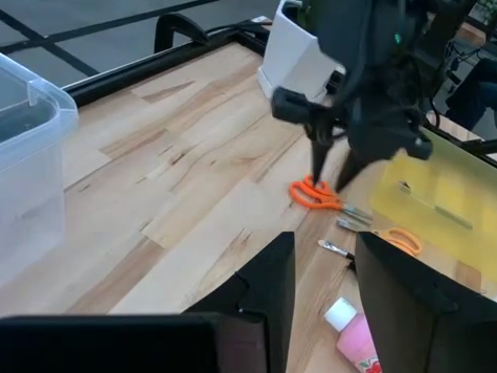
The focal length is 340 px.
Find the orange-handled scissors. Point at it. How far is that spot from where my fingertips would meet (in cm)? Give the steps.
Where the fingertips would meet: at (330, 248), depth ≈ 11.0 cm
Orange-handled scissors: at (316, 197), depth ≈ 47.4 cm
Ahead = object depth - fingertip depth = 47.4 - 11.0 = 36.4 cm
Right of the fingertips ≈ 1.4 cm
Down from the fingertips ≈ -0.7 cm
Straight-line distance = sqrt(ahead^2 + right^2 + down^2) = sqrt(36.4^2 + 1.4^2 + (-0.7)^2) = 36.4 cm
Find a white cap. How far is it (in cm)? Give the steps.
Pixel: (342, 311)
Edge pixels: (330, 324), (350, 304)
Apparent size = sqrt((350 - 330)^2 + (324 - 304)^2) = 28 px
Real size ≈ 2.6 cm
Distance = focal length * real size / apparent size = 340 * 2.6 / 28 = 31.6 cm
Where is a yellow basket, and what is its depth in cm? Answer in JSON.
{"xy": [454, 200], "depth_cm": 58.2}
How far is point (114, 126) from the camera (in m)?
0.440
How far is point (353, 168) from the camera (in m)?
0.392
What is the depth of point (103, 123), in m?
0.438
